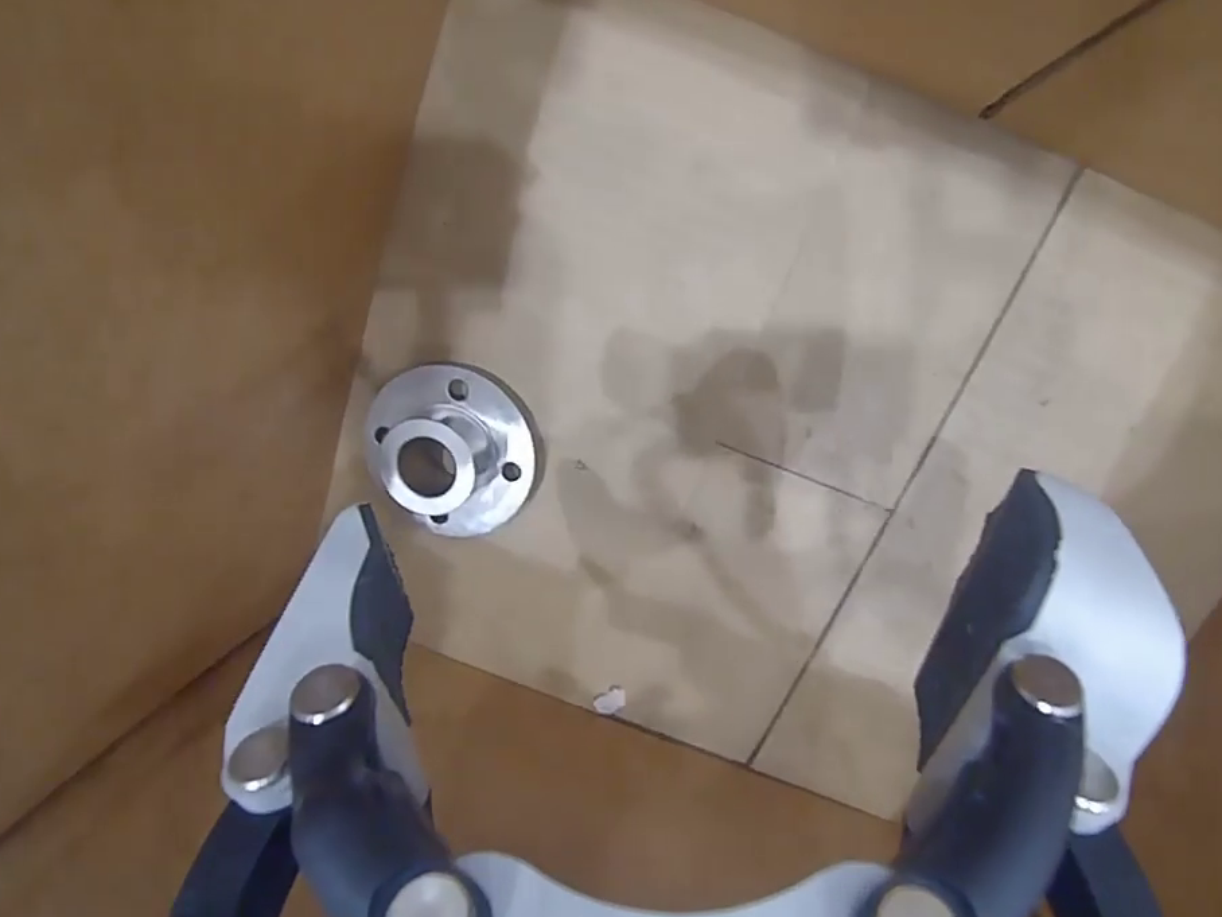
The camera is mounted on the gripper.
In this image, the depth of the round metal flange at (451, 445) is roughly 19 centimetres.
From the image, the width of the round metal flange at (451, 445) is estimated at 6 centimetres.
